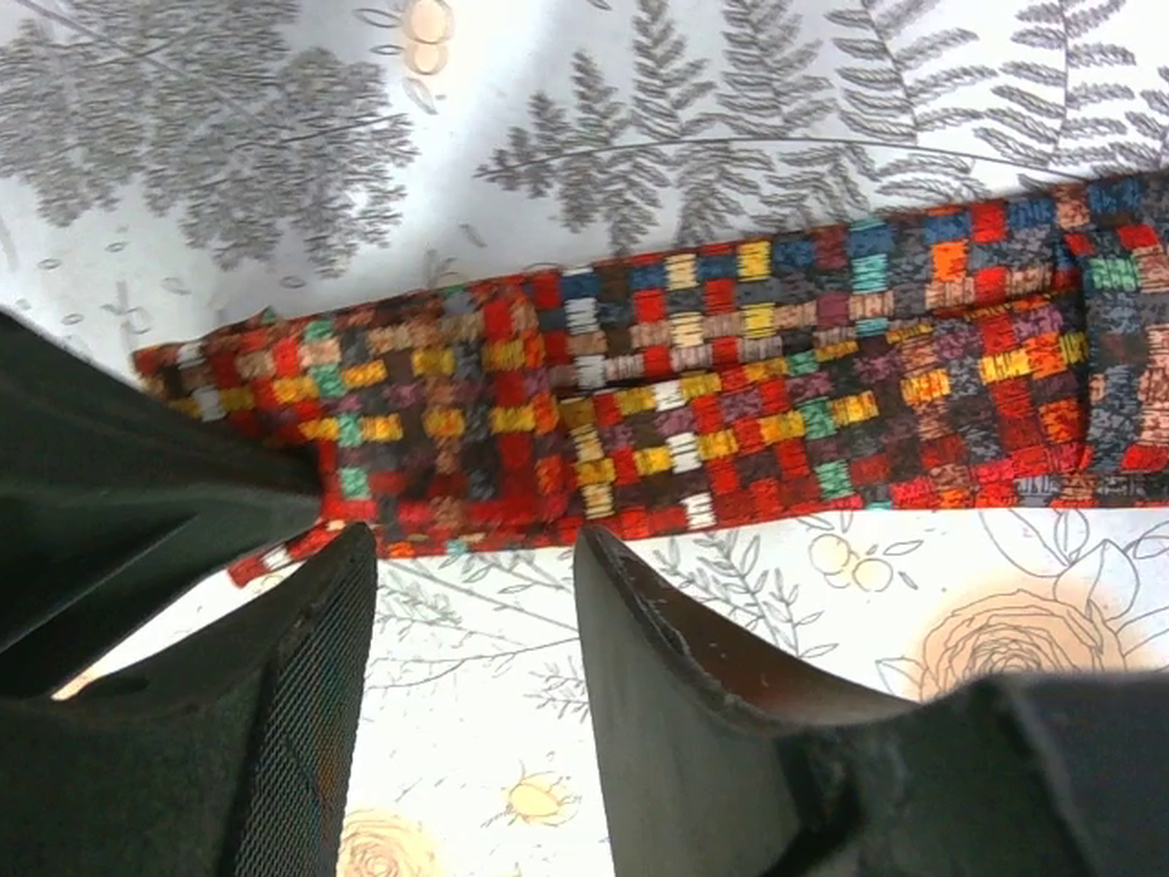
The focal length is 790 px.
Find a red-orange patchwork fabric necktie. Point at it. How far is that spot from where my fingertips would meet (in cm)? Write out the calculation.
Where the fingertips would meet: at (476, 545), depth ≈ 14.9 cm
Red-orange patchwork fabric necktie: at (976, 355), depth ≈ 15.6 cm
Forward = object depth − fingertip depth = 15.6 − 14.9 = 0.7 cm
Right of the fingertips ≈ 9.9 cm
Down from the fingertips ≈ -3.7 cm
Straight-line distance = √(forward² + right² + down²) = √(0.7² + 9.9² + (-3.7)²) = 10.6 cm
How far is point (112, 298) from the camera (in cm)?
20.7
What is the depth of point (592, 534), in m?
0.138
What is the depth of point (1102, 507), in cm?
15.9
